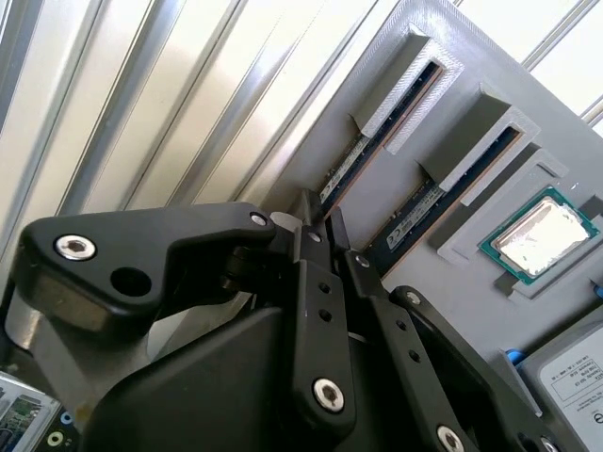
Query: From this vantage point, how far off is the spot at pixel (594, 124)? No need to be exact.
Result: 0.15 metres.
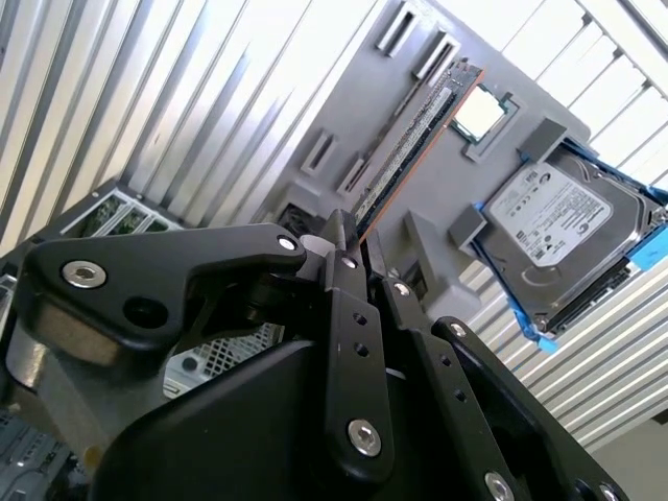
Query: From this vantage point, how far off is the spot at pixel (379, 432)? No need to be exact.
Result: 0.06 metres.
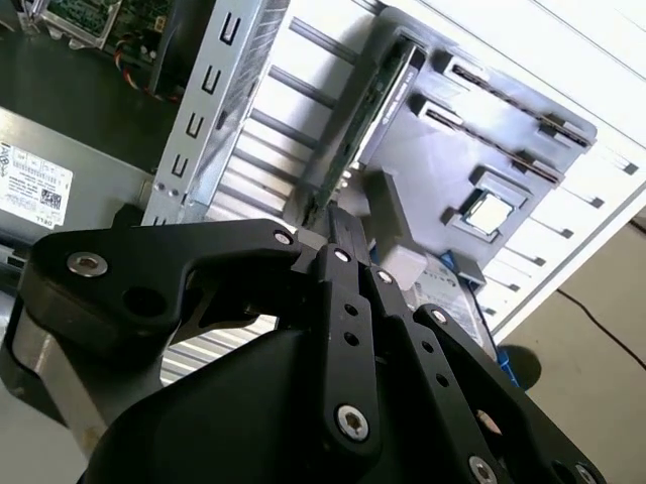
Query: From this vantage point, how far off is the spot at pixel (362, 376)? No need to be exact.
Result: 0.07 metres.
